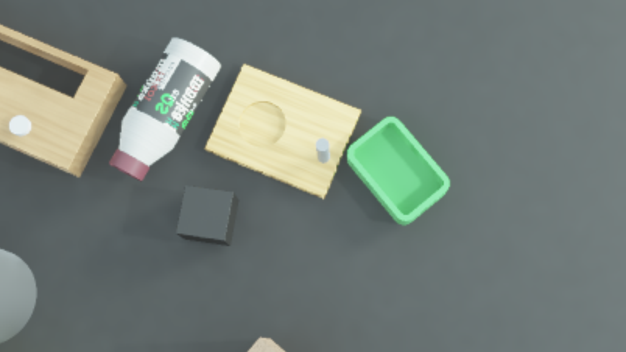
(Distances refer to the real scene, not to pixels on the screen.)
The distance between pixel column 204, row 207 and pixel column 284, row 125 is 10.1 cm.
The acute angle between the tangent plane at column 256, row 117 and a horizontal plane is 0 deg.
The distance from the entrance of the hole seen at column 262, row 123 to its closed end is 0.5 cm.
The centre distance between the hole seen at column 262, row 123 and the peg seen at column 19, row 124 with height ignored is 19.2 cm.
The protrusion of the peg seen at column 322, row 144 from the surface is 4.6 cm.
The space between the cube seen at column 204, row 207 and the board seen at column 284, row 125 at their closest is 2.7 cm.
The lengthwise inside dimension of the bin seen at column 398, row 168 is 6.8 cm.
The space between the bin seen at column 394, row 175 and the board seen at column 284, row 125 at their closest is 0.5 cm.
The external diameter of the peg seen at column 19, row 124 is 1.5 cm.
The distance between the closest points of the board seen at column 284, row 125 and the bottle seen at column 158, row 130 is 1.7 cm.
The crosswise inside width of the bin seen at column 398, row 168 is 4.3 cm.
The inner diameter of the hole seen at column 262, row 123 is 4.0 cm.
